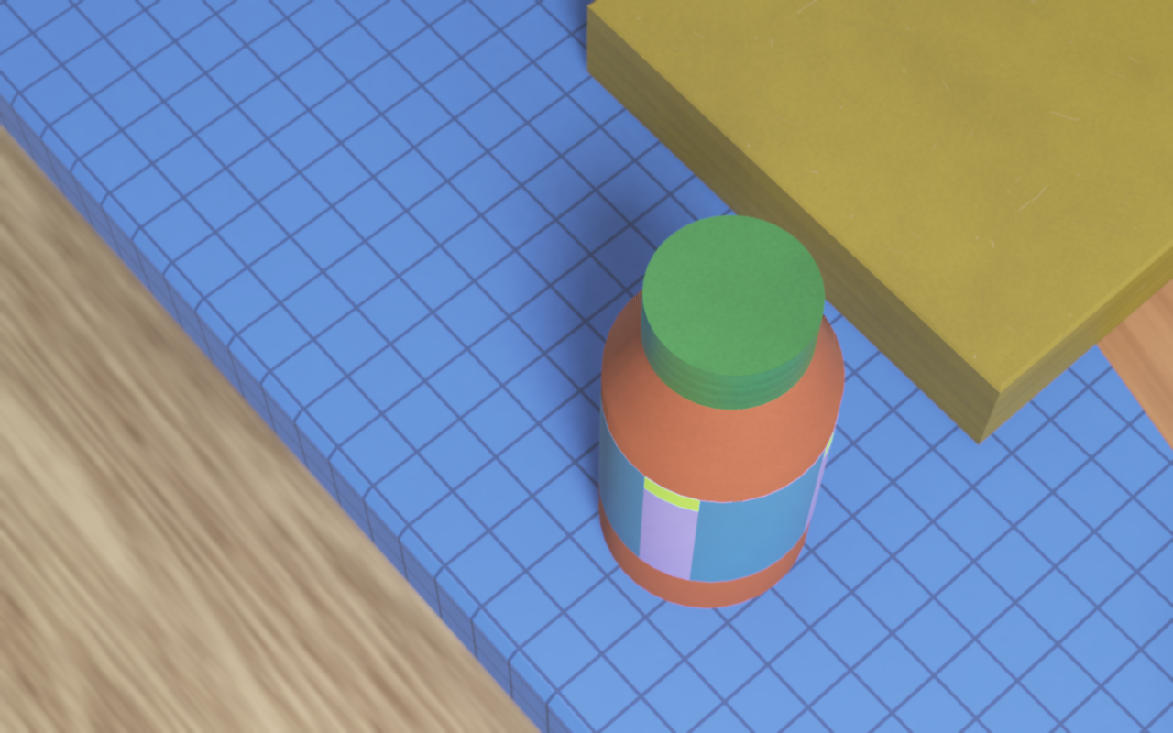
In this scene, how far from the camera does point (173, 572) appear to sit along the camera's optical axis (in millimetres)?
1276

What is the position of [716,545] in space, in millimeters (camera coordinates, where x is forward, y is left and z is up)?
(392, -24, -33)

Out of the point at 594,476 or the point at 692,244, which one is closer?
the point at 692,244

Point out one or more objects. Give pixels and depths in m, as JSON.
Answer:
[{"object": "bottle", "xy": [718, 413], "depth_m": 0.356}]

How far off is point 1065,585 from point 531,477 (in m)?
0.109

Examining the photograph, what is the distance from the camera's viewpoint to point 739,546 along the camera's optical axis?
39.3 centimetres

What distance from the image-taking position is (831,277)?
44.3 centimetres

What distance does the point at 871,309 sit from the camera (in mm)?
437

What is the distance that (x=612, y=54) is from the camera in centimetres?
46.0

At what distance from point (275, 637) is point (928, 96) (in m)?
0.881

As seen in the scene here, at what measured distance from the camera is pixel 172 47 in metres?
0.481

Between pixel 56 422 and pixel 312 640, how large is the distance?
0.219m

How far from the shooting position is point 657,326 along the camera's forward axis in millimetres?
347

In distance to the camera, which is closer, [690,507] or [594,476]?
[690,507]

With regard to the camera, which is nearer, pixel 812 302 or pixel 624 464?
pixel 812 302

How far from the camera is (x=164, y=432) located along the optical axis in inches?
51.86

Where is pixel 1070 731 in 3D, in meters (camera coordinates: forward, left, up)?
(0.411, -0.094, -0.071)

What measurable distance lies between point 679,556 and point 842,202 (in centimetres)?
8.4
